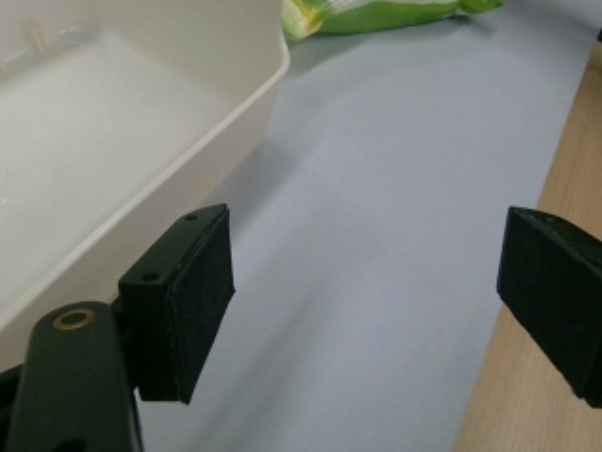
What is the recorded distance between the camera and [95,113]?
0.208 metres

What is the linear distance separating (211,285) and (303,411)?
0.086 metres

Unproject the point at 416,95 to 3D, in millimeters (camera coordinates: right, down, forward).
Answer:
(76, -86, 263)

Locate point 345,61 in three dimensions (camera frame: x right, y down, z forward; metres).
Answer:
(0.030, -0.109, 0.269)

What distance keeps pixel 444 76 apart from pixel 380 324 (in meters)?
0.193

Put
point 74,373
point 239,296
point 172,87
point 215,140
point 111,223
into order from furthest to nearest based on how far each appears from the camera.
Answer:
point 172,87 > point 239,296 > point 215,140 > point 111,223 > point 74,373

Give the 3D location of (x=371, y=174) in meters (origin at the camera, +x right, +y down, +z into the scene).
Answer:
(0.039, -0.028, 0.220)

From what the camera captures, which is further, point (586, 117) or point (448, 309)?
point (586, 117)

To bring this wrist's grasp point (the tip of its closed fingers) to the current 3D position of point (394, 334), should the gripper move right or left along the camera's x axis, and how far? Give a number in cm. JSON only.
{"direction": "right", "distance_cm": 2.4}

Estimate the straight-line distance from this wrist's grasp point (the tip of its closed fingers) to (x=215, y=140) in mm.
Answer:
71

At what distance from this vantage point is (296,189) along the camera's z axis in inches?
8.10

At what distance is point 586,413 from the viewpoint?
7.24 inches

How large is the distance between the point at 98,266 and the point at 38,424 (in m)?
0.087

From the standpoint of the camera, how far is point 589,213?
0.860 feet

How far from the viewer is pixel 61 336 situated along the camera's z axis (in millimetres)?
66

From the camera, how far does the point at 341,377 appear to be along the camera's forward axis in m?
0.160

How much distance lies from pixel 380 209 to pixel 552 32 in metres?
0.276

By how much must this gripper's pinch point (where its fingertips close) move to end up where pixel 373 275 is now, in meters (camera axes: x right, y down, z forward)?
(0.017, 0.021, 0.076)

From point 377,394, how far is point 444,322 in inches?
1.84

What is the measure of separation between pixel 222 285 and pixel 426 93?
0.221 meters

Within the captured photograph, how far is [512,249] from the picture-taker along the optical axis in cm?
9.7

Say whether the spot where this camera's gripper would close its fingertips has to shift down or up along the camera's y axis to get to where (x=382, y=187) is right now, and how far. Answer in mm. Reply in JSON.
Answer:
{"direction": "up", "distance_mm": 23}

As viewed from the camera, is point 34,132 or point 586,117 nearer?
point 34,132

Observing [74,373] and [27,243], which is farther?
[27,243]

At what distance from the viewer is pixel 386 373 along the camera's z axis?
16.4 centimetres

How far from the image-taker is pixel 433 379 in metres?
0.166

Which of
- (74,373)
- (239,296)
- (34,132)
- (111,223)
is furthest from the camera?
(34,132)
